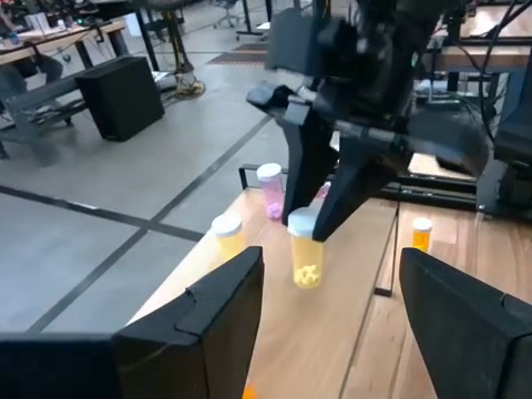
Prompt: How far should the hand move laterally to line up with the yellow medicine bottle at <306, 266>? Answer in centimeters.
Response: 1.0 left

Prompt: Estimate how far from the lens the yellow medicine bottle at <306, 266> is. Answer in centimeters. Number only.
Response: 26.0

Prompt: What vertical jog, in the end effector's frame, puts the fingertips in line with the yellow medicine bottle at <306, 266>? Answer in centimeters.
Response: 7.7 down

